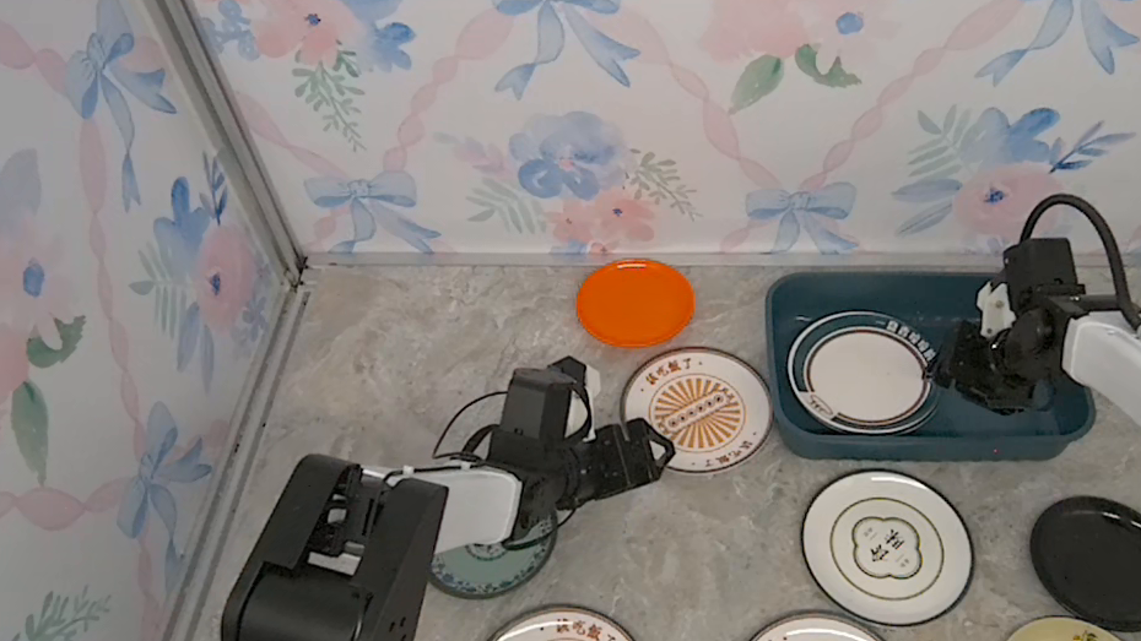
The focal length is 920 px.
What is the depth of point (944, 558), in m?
0.953
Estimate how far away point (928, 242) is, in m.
1.255
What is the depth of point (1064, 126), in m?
1.109
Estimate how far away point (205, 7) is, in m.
0.986
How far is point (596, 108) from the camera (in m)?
1.088
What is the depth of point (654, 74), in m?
1.062
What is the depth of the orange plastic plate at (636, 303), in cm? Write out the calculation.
Edges: (577, 303), (696, 303)
Physical size ≈ 15.4 cm
Apparent size = 696 - 577 = 119 px
Depth = focal length · physical size / apparent size = 920 · 15.4 / 119 = 119.1 cm
